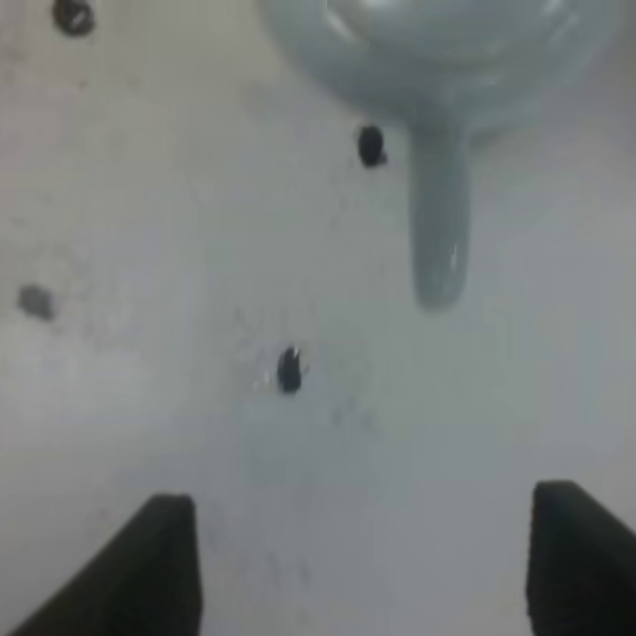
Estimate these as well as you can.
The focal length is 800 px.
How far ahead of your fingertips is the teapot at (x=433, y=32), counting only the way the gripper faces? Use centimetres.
11.0 centimetres

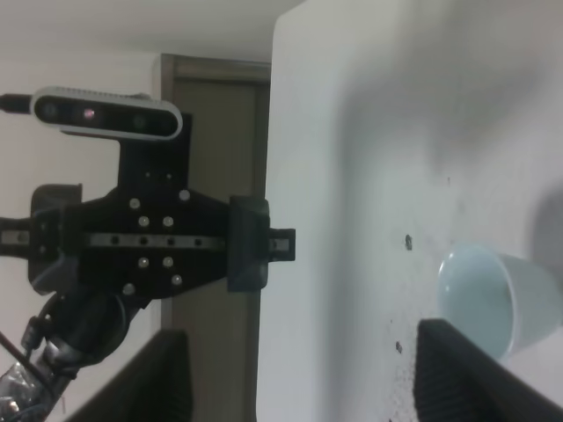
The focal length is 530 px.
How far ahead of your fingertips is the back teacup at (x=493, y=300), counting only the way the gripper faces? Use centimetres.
11.7 centimetres

